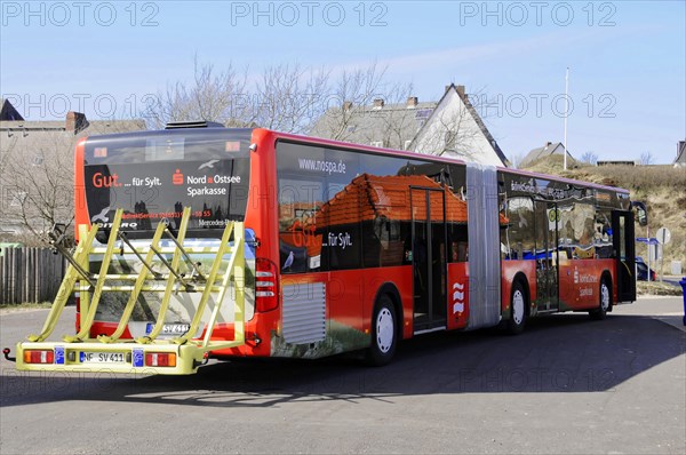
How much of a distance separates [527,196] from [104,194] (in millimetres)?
9908

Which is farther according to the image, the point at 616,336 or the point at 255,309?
the point at 616,336

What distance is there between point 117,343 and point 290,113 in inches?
1020

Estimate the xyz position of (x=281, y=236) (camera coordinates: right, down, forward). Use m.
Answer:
(-0.71, 0.10, 11.18)

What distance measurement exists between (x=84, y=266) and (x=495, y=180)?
8.72 metres

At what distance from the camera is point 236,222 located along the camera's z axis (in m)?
11.0

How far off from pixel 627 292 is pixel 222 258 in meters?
15.9

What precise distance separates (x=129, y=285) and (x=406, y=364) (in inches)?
181

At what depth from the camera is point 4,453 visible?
313 inches

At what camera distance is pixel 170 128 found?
11.9 meters

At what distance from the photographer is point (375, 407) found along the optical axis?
33.9 ft

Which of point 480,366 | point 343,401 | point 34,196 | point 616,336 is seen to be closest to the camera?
point 343,401

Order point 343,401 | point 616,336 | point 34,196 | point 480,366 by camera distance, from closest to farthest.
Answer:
point 343,401 → point 480,366 → point 616,336 → point 34,196

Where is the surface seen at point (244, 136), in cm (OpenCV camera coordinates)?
(-115, -106, 1116)

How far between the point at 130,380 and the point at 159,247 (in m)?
2.20

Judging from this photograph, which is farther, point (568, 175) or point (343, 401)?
point (568, 175)

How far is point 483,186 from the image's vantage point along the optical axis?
17.2m

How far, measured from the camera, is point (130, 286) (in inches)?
452

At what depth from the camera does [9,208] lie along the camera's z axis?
35.6 meters

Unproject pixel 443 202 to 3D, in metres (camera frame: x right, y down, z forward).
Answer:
(1.63, -0.40, 15.63)

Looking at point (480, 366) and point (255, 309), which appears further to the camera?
point (480, 366)

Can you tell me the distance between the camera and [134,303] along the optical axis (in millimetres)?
11266

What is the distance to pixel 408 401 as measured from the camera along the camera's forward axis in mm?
10734
